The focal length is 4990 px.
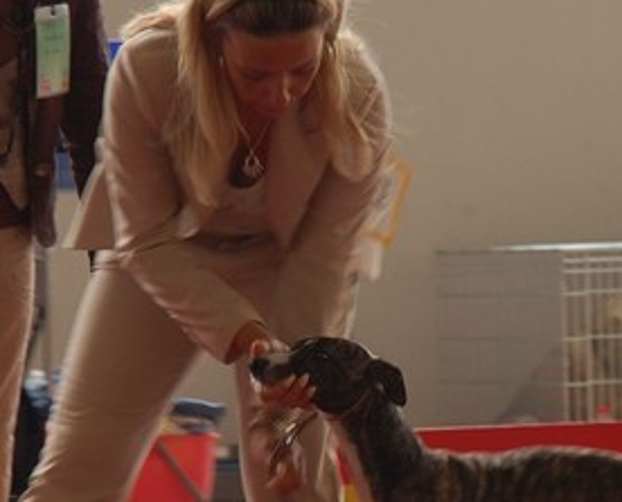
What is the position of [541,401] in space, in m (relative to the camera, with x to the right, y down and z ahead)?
(0.83, 0.54, 17.93)

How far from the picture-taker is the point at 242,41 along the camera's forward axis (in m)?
6.30

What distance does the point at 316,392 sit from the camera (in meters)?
6.39

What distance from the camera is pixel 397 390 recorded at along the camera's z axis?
6.56 metres

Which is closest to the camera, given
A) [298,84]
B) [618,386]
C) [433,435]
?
[298,84]

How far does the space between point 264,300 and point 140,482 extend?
5.64m

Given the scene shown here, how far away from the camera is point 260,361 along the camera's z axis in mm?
6405

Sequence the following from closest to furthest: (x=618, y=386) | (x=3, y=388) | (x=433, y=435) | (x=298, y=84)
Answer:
(x=298, y=84)
(x=3, y=388)
(x=433, y=435)
(x=618, y=386)

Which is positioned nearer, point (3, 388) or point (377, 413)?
point (377, 413)

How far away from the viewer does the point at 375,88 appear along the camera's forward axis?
6.70 metres

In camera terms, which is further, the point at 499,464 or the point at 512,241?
the point at 512,241

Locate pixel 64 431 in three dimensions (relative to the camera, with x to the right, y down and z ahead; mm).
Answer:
(-338, 247, 6826)

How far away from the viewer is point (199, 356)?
7.01m

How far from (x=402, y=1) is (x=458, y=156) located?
0.66 metres

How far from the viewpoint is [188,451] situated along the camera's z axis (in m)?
12.9

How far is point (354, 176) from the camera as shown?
665 cm

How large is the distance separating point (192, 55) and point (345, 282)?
0.49m

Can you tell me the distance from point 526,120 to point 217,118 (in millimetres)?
13415

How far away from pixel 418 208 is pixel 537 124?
2.21 feet

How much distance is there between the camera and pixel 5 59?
26.0 feet

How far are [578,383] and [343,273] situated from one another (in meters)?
10.7

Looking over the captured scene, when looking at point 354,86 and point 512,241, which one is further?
point 512,241

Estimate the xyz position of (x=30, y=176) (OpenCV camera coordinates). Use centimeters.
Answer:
(-45, -12, 796)
